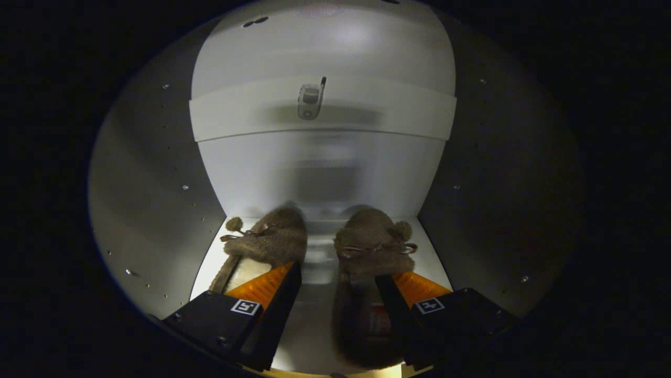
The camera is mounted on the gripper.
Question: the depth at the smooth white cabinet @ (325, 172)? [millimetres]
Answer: 218 mm

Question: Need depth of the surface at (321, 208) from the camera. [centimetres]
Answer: 25.9 cm

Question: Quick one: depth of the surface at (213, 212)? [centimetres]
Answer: 23.0 cm

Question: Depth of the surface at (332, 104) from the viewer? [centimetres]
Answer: 16.0 cm

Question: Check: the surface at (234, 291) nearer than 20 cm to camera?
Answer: Yes

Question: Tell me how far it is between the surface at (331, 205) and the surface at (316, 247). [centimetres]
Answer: 7.4 cm

